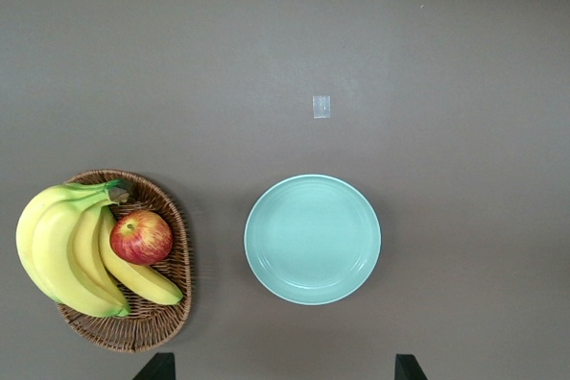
### Using clock directions with 12 straight ahead, is the red apple nearer 3 o'clock or 9 o'clock for someone in front of the camera facing it?
3 o'clock

### If the gripper pulled the red apple sideways toward itself, which way would the red apple slide, right or left, from the camera's view?
right

